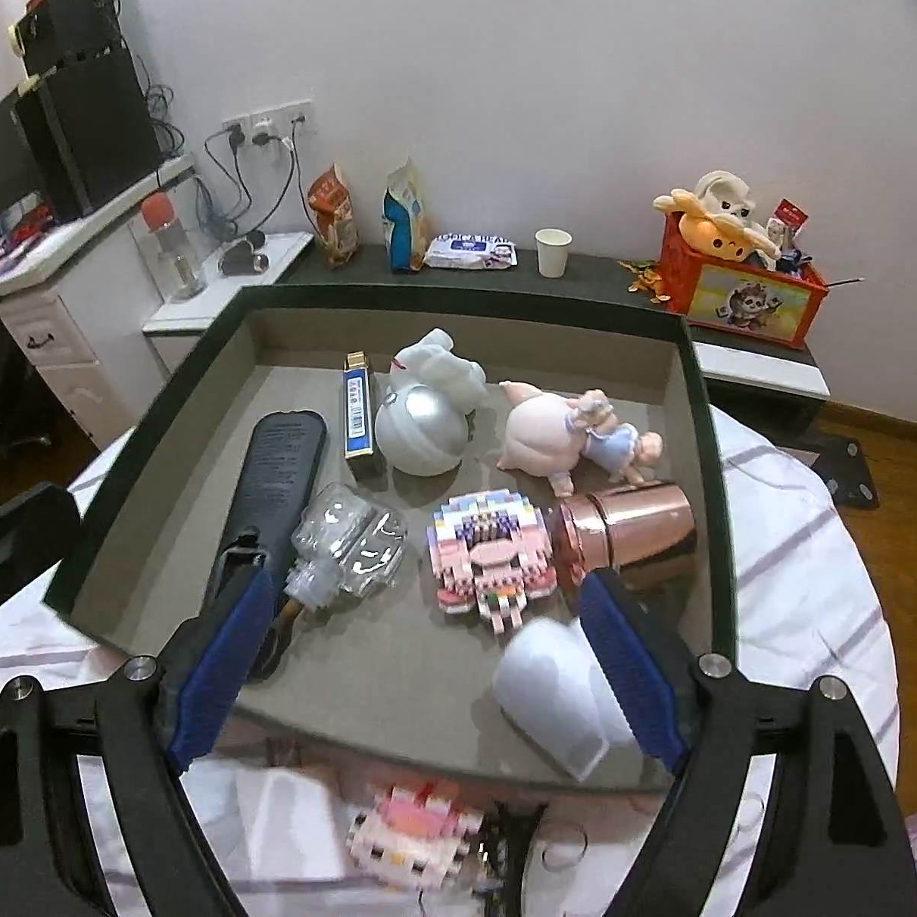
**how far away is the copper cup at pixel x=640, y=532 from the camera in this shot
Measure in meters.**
0.167 meters.

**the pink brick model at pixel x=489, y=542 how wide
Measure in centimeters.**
4.9 centimeters.

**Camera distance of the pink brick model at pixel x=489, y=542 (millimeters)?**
189 millimeters.

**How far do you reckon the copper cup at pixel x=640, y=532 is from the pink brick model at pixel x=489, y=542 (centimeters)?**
6.2 centimeters.

